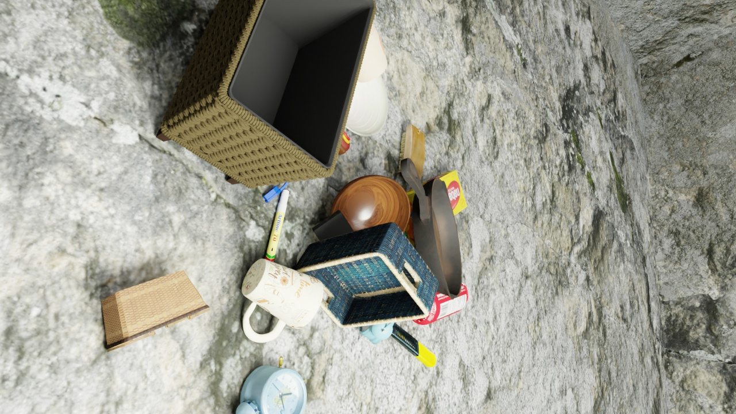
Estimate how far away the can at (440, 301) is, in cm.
106.1
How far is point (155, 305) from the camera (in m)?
0.606
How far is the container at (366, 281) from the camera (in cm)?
83.2
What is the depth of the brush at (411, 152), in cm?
112.2
